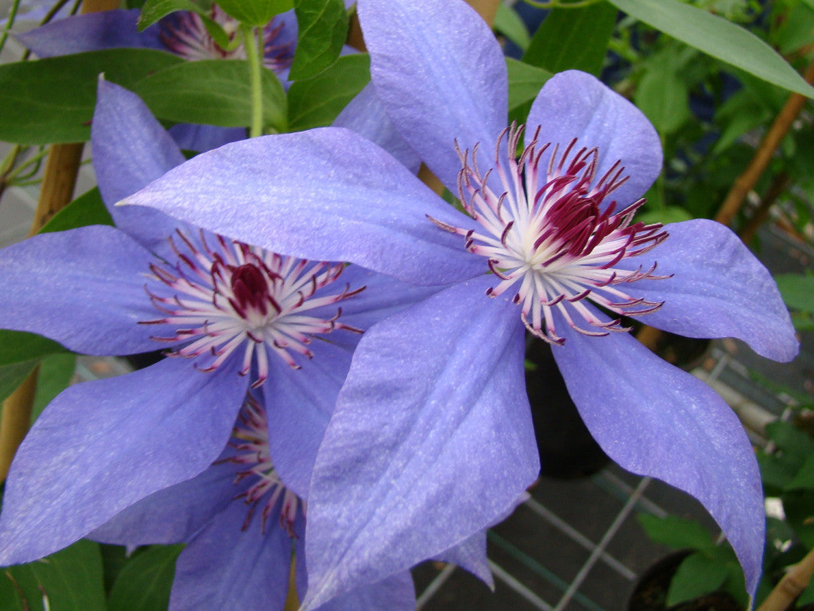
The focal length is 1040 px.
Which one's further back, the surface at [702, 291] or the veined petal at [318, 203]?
the surface at [702, 291]

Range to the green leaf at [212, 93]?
approx. 10.5 in

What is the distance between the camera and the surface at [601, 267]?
approx. 8.8 in

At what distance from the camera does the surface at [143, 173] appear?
approx. 9.8 in

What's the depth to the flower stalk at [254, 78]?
approx. 9.9 in

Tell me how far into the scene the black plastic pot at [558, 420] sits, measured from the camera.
approx. 23.7 in

